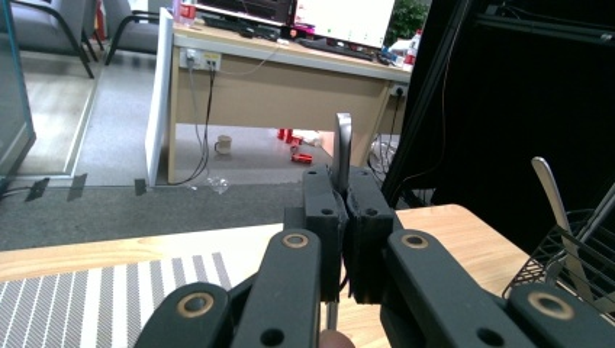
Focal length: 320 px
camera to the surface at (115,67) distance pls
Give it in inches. Its depth is about 118 inches.
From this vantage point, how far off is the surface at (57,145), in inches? Close to 65 inches.
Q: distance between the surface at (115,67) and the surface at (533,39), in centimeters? Around 330 centimeters, point to point.
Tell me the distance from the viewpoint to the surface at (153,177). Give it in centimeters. It's roughly 153 centimeters from the lens.
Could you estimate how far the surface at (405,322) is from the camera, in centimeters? It's roughly 7 centimeters from the lens.
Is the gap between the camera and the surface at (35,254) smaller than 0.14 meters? no
